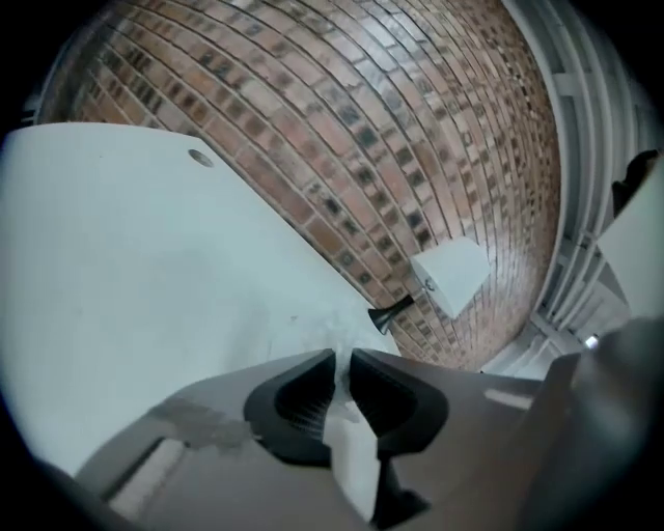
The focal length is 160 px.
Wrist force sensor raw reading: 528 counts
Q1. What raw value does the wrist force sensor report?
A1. The wrist force sensor reports 528 counts.

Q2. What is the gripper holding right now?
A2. Nothing that can be seen.

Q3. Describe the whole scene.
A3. A wide, round-edged view looks past a gripper with black fingertips toward a large white surface. A white object with a black flared base stands near the surface's edge, in front of a brick wall. White beams or pipes and other blurry shapes are visible on the right.

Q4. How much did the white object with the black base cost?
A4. The photo can't show what it cost.

Q5. In terms of distance from the camera, by what margin does pixel column 473, row 318 exceed pixel column 300, row 243?
A5. My estimate is 18.0in.

